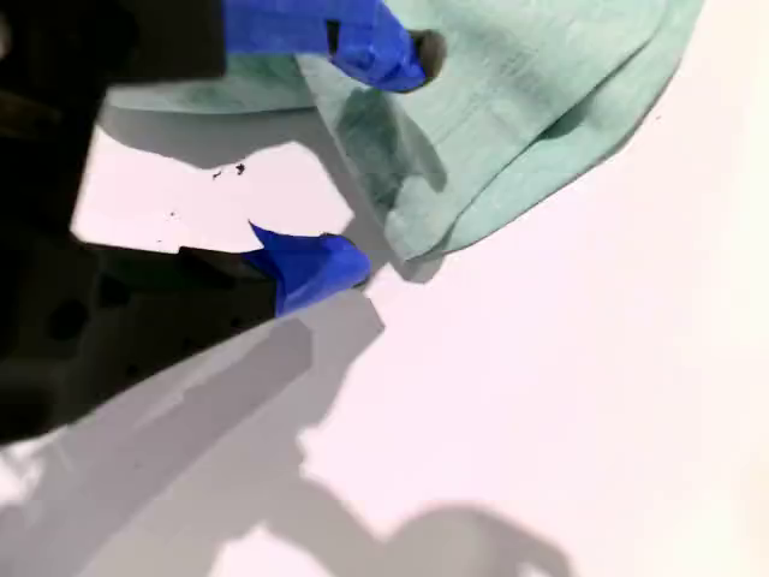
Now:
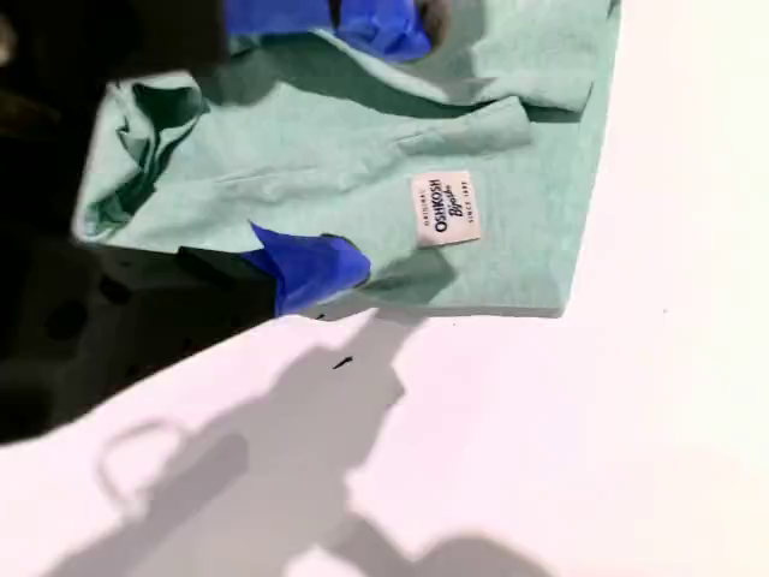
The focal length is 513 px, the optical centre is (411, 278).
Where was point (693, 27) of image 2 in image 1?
out of view
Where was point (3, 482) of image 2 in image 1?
out of view
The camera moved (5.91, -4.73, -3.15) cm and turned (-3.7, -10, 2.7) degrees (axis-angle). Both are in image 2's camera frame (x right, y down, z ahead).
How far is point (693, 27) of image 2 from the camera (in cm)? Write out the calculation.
Match in image 1: out of view, so can't triangulate
Estimated depth ≈ 16.6 cm
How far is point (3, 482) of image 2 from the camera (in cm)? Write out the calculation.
Match in image 1: out of view, so can't triangulate
Estimated depth ≈ 19.1 cm
